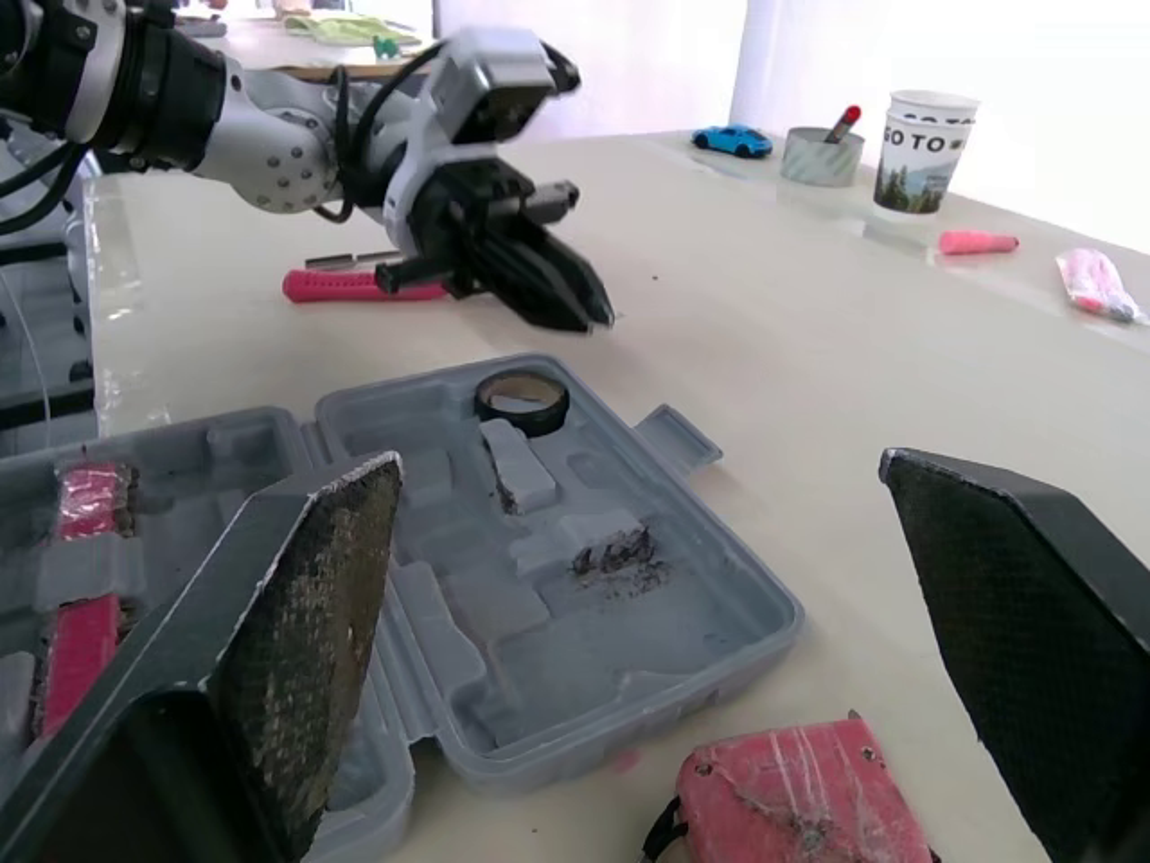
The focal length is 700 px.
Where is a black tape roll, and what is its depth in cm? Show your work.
Location: (529, 400)
Edges: (479, 385), (565, 416)
Apparent size = sqrt((565 - 479)^2 + (416 - 385)^2) = 91 px
Physical size ≈ 4.2 cm
Depth = focal length * physical size / apparent size = 700 * 4.2 / 91 = 32.3 cm
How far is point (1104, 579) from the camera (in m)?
0.06
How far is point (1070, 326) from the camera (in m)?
0.49
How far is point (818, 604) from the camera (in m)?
0.26
